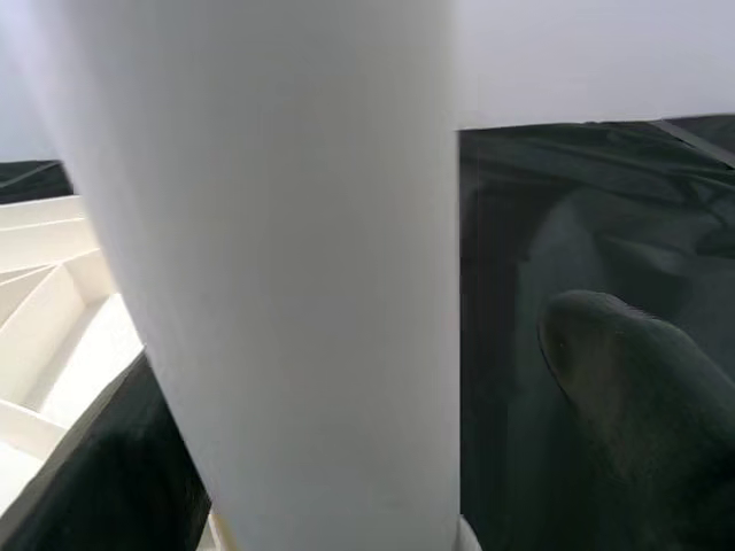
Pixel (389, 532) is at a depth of 0.066 metres.
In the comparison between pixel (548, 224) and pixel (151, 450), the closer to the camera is pixel (151, 450).
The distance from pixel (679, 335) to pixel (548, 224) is 0.349 metres.
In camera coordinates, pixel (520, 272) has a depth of 0.339 metres.
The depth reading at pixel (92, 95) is 0.049 metres.
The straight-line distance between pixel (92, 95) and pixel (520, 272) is 0.323 metres.
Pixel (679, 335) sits 0.074 metres from the camera.
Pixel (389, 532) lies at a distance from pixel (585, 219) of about 0.399 metres.
